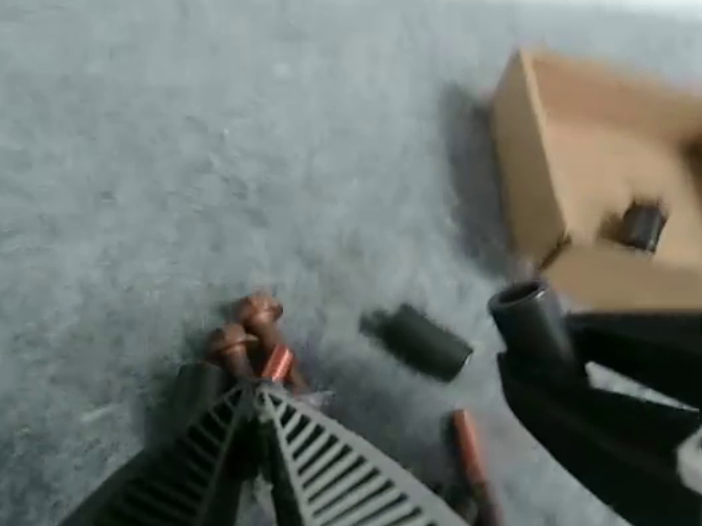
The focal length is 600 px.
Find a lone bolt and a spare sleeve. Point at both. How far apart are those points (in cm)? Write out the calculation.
Lone bolt: pixel (470, 457), depth ≈ 21.3 cm
Spare sleeve: pixel (426, 342), depth ≈ 22.9 cm
Offset across the image ≈ 4.2 cm
Depth offset = 22.9 − 21.3 = 1.6 cm
Straight-line distance = √(offset across the image² + depth offset²) = √(4.2² + 1.6²) = 4.5 cm
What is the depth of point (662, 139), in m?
0.37
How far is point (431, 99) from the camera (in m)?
0.35
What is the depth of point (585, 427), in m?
0.14
